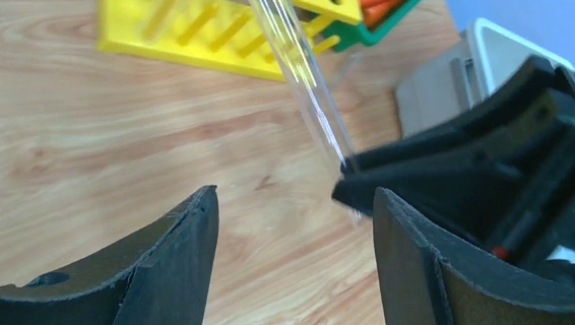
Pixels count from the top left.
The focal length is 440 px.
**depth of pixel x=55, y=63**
0.342 m

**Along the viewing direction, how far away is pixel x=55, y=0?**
0.354 m

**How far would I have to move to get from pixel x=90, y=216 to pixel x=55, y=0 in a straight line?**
0.179 m

